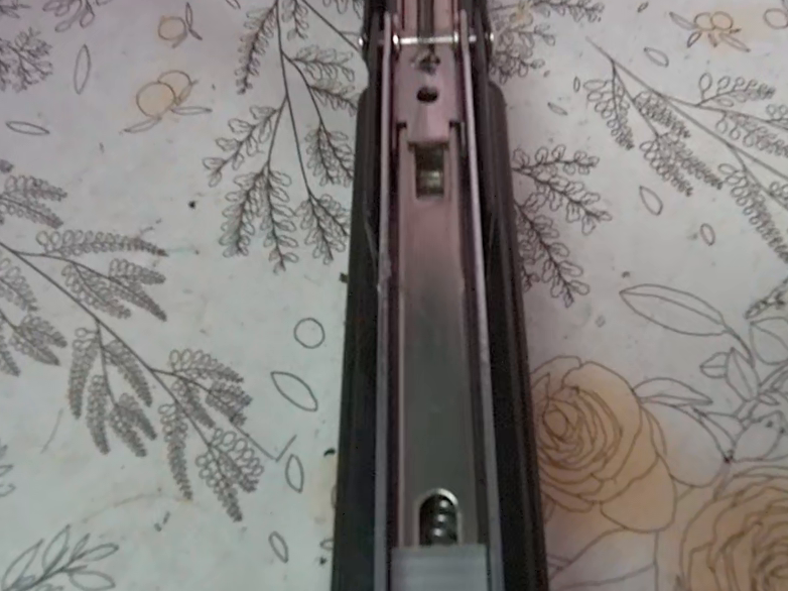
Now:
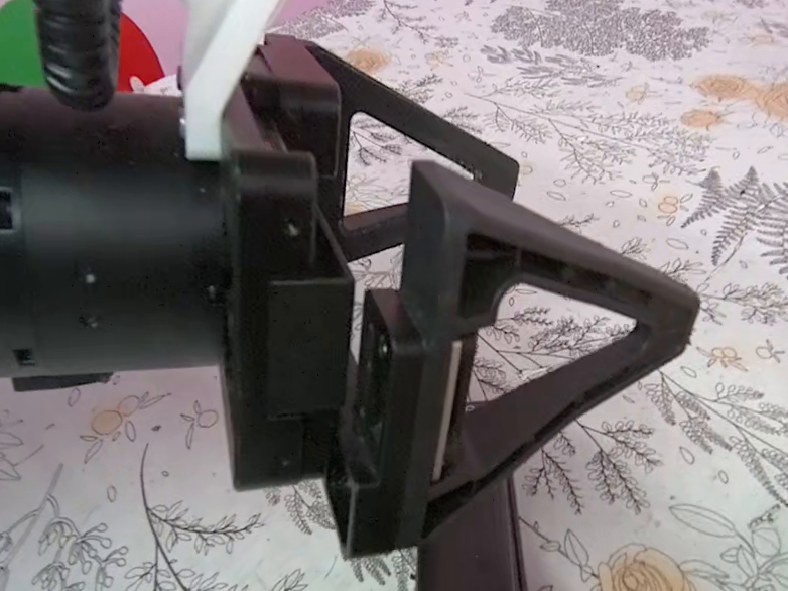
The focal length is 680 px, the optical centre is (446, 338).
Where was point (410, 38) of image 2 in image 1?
out of view
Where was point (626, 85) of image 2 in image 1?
out of view
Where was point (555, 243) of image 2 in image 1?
moved
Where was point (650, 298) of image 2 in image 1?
moved
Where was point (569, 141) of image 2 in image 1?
out of view
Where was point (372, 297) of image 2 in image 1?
moved
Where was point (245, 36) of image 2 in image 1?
out of view
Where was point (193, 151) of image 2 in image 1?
out of view
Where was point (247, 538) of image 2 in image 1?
out of view
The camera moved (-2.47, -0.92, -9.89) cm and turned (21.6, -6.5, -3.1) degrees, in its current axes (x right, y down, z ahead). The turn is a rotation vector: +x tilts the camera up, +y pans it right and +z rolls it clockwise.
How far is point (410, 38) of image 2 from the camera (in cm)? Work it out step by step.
In image 1: out of view, so can't triangulate
Estimated depth ≈ 49.8 cm
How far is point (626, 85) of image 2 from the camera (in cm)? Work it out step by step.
In image 1: out of view, so can't triangulate
Estimated depth ≈ 41.7 cm
